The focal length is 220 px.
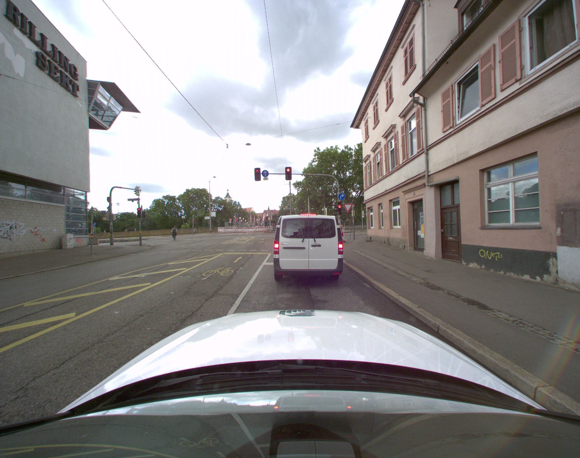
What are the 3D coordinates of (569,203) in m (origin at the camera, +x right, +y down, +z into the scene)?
(5.86, -0.51, 4.62)

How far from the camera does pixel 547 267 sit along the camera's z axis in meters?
5.04

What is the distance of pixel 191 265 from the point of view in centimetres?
872

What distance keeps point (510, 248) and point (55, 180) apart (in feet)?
79.4

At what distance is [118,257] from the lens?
40.9 ft

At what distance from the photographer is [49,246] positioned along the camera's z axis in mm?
15486

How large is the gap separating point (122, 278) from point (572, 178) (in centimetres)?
1159

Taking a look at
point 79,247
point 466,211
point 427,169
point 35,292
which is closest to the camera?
point 35,292

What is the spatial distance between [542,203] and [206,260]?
1098cm

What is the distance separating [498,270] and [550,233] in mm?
1708

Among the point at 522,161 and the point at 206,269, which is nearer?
the point at 522,161

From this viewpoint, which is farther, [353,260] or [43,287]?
[353,260]

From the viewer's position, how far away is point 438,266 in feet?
24.4

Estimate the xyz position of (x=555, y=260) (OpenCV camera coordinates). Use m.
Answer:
(5.87, 0.73, 4.88)

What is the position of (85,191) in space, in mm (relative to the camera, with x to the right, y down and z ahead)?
(-16949, -2888, 17601)

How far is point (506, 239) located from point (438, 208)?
320 centimetres

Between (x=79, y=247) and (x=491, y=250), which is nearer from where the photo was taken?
(x=491, y=250)

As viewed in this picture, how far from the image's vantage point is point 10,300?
485 centimetres

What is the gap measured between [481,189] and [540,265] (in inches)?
104

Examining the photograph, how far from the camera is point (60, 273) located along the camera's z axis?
8.07m

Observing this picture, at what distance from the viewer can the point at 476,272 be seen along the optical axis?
646 centimetres

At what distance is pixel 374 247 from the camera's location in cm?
1342

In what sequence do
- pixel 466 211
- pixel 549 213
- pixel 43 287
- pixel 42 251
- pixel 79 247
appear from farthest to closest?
pixel 79 247 > pixel 42 251 > pixel 466 211 > pixel 43 287 > pixel 549 213
